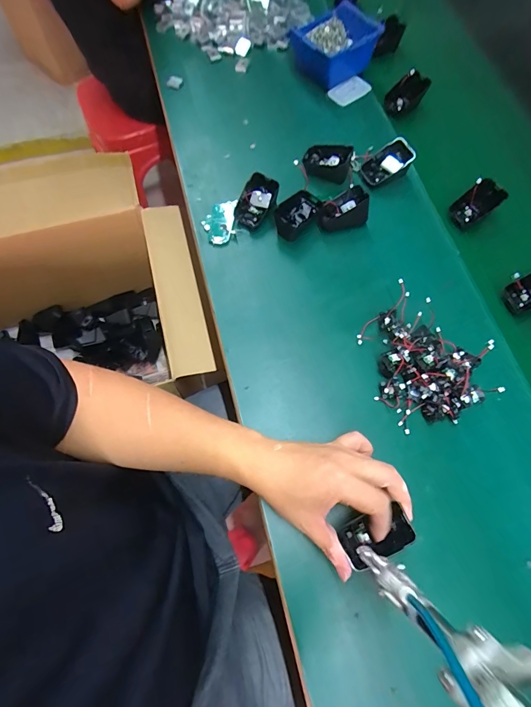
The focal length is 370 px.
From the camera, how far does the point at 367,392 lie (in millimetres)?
449

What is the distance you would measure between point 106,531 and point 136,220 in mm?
561

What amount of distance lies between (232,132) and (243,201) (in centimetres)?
14.9

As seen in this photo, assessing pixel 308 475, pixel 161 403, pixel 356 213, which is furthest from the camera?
pixel 356 213

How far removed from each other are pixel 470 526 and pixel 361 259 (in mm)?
350

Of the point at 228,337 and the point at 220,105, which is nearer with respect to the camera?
the point at 228,337

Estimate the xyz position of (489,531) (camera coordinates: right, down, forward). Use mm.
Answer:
(237, 189, 395)

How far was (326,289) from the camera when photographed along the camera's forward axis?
501 mm

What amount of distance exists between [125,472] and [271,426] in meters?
0.165

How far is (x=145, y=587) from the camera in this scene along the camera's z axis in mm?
334

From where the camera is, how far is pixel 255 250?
52.3 cm

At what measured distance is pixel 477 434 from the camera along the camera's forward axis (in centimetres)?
42.2

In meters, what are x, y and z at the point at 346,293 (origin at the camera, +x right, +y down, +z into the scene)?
(0.108, -0.081, 0.498)

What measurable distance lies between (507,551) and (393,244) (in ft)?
1.285

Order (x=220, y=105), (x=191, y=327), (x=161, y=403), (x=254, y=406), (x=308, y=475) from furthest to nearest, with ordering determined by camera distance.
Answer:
(x=191, y=327) > (x=220, y=105) > (x=254, y=406) > (x=161, y=403) > (x=308, y=475)

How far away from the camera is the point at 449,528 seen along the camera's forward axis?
0.398 meters

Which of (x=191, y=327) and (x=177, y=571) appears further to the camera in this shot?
(x=191, y=327)

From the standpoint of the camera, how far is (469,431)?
1.390 ft

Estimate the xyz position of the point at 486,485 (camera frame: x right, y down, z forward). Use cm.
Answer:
(24.2, 14.4, 40.8)

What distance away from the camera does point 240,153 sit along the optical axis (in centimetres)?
57.8

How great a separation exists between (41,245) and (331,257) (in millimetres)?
534

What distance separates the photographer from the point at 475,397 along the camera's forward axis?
43.6 cm

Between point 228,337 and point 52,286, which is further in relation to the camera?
point 52,286
